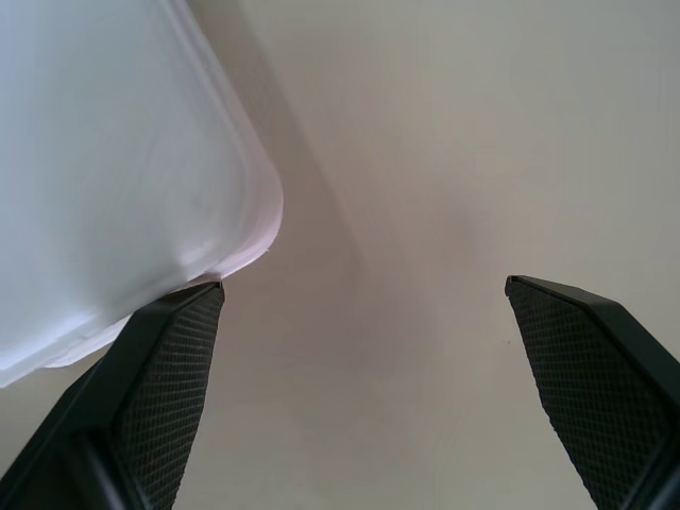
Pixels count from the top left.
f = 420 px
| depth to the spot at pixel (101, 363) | 0.061 m |
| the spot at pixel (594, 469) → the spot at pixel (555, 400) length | 0.014 m |
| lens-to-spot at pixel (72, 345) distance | 0.093 m |
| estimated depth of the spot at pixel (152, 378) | 0.063 m |
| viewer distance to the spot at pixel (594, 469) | 0.069 m |
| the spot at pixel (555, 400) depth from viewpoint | 0.081 m |
